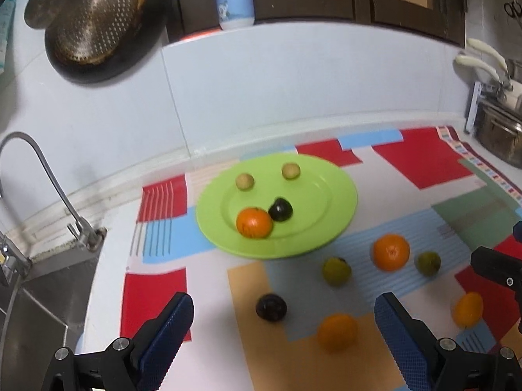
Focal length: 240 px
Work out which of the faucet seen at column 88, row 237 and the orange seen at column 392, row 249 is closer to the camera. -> The orange.
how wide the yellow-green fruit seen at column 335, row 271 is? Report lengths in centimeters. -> 2.7 cm.
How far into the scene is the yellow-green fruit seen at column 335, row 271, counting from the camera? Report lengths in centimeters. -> 22.3 cm.
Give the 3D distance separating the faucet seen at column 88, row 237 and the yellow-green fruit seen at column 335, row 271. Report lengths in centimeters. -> 39.4 cm.
